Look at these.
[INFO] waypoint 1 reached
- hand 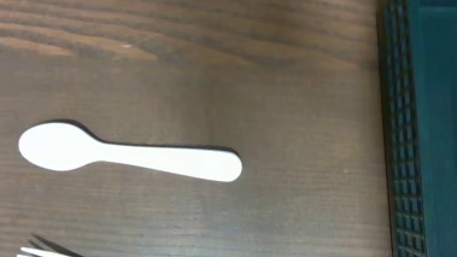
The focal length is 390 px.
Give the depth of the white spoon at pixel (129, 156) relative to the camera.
11.9 inches
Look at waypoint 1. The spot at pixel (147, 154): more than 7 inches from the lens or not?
yes
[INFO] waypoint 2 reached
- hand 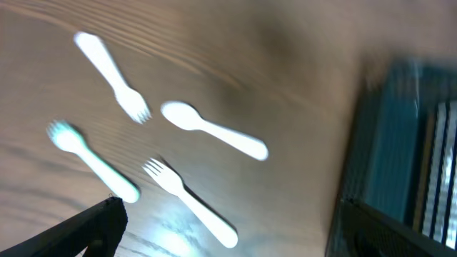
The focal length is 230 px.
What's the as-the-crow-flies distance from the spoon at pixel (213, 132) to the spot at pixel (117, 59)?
7.1 inches
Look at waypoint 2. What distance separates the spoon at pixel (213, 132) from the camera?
13.4 inches
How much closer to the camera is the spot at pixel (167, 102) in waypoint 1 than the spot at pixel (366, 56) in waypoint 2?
2.3 inches
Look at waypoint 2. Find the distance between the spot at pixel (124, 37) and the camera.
13.8 inches
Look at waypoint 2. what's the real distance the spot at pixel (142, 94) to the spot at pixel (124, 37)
3.7 inches
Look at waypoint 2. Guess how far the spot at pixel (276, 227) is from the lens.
12.9 inches
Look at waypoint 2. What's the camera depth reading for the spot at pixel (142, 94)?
13.5 inches
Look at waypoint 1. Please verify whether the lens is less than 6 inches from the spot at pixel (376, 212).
no
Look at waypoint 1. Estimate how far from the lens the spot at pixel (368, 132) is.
12.0 inches
